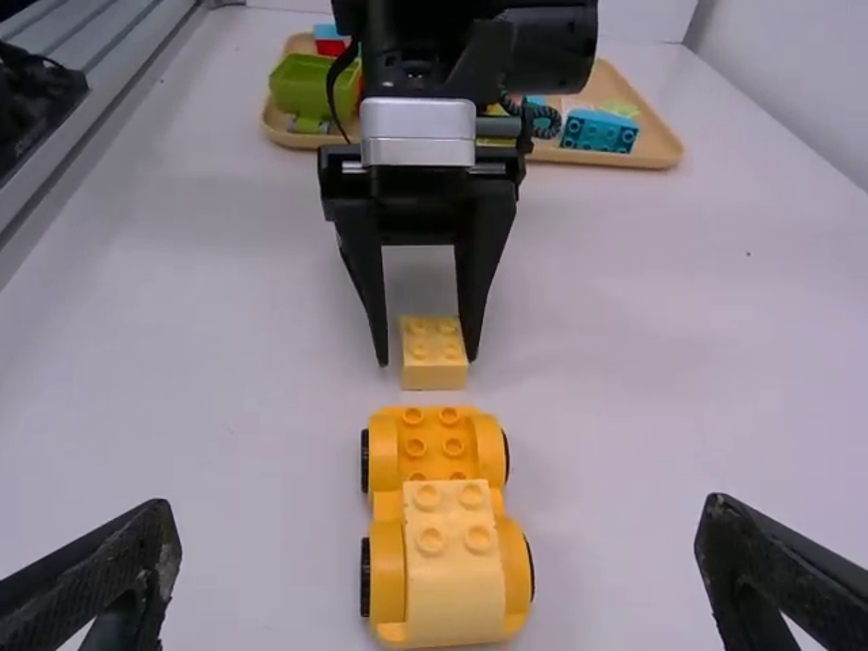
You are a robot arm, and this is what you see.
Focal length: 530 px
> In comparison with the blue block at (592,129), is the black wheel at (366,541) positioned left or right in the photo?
Left
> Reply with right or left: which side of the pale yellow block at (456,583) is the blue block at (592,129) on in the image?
Right
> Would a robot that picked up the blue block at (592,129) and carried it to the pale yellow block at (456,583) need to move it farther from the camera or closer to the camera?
Closer
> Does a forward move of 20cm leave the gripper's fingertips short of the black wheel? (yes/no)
No
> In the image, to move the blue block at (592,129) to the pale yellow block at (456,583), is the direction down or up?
Down
